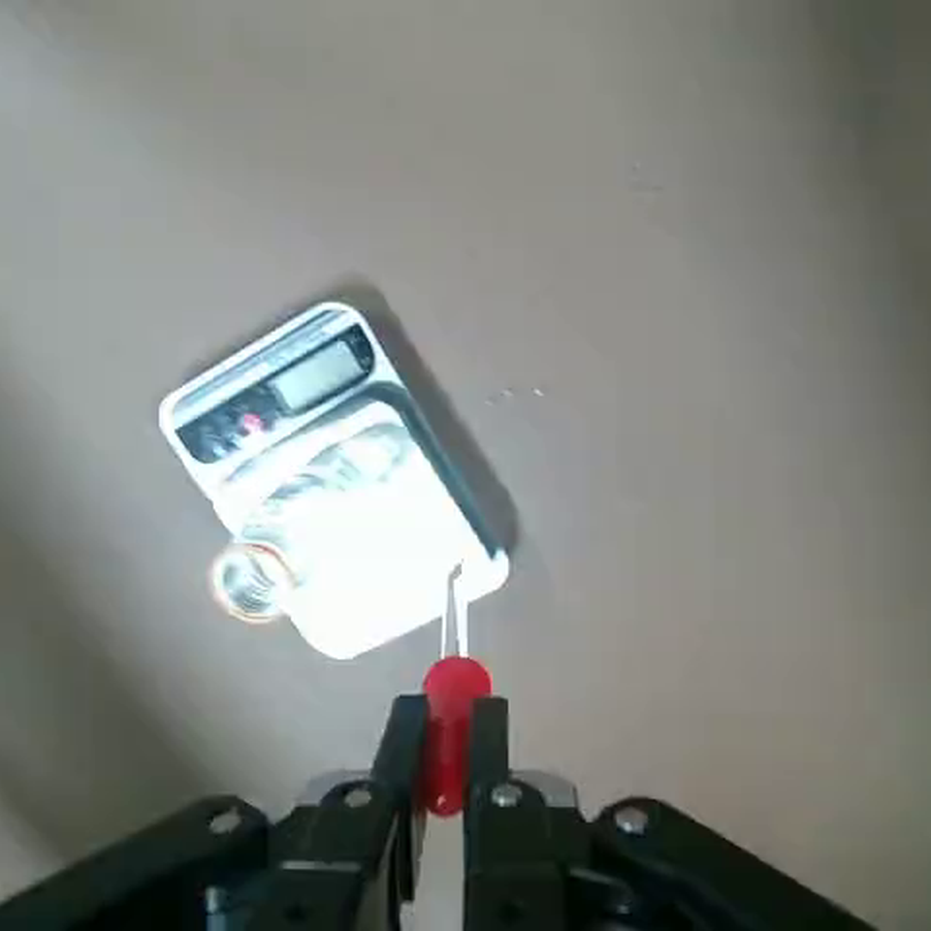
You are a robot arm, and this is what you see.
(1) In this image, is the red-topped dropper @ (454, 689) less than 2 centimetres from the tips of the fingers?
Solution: Yes.
